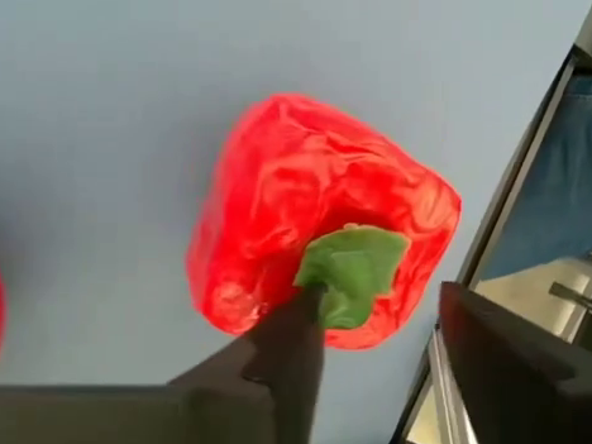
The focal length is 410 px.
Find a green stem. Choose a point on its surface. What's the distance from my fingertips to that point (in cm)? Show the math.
Where the fingertips would meet: pixel (381, 303), depth ≈ 11.0 cm
Green stem: pixel (351, 268), depth ≈ 9.9 cm
Forward = object depth - fingertip depth = 9.9 - 11.0 = -1.1 cm
Right of the fingertips ≈ -0.8 cm
Down from the fingertips ≈ -1.0 cm
Total distance = sqrt(forward^2 + right^2 + down^2) = sqrt((-1.1)^2 + (-0.8)^2 + (-1.0)^2) = 1.7 cm
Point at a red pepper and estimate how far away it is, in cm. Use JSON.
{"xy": [314, 216], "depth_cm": 9.8}
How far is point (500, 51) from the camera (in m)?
0.18
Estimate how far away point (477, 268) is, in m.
0.23
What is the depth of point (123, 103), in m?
0.13
